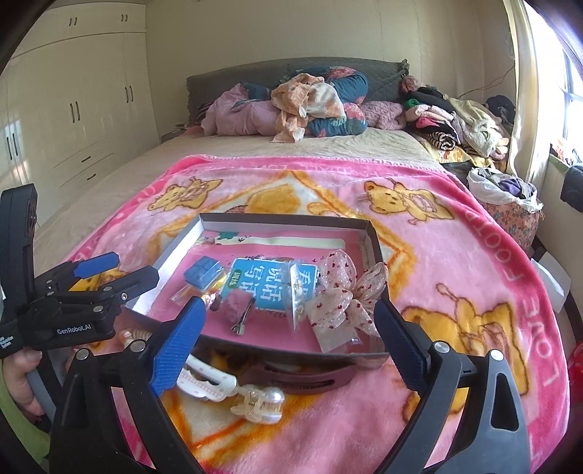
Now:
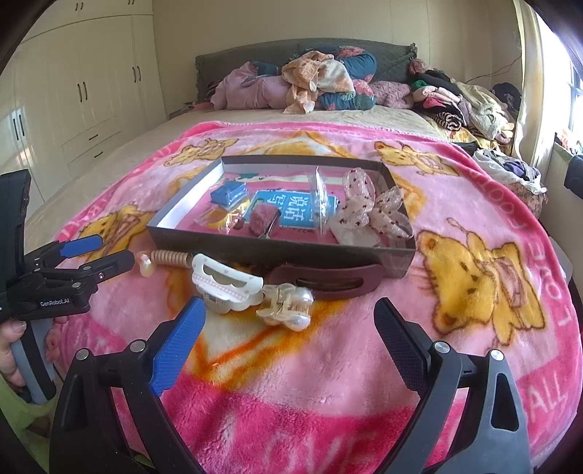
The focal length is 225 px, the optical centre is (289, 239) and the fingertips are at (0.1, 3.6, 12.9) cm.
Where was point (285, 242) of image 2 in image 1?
[257, 346]
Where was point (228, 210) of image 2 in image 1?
[203, 292]
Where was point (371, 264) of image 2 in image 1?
[344, 367]
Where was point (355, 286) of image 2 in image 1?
[327, 384]
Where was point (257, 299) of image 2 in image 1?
[233, 393]
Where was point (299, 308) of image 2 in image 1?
[270, 408]
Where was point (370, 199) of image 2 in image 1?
[348, 291]
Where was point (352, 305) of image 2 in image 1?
[324, 399]
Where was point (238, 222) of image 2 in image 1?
[215, 301]
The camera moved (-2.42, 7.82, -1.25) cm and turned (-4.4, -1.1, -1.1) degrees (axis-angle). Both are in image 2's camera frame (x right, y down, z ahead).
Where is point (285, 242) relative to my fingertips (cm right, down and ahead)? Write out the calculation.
Same point in image 1: (257, 346)
Lens distortion: too large to triangulate
Estimated depth ≈ 19.9 cm
Right of the camera = (x − centre x) × depth ÷ focal length = (285 − 289) × 19.9 ÷ 225 = -0.4 cm
Down from the camera = (y − centre y) × depth ÷ focal length = (242 − 239) × 19.9 ÷ 225 = 0.3 cm
Offset = (right, down, depth) − fingertips = (-0.4, 0.3, 19.9) − (0.1, 3.6, 12.9) = (-0.5, -3.3, 7.0) cm
Between the fingers? no
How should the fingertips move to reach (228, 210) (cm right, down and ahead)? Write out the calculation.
Same point in image 1: (203, 292)
Lens distortion: too large to triangulate
Estimated depth ≈ 27.1 cm
Right of the camera ≈ -7.6 cm
Down from the camera ≈ -3.6 cm
Offset = (right, down, depth) − fingertips = (-7.6, -3.6, 27.1) − (0.1, 3.6, 12.9) = (-7.7, -7.2, 14.2) cm
Between the fingers? no
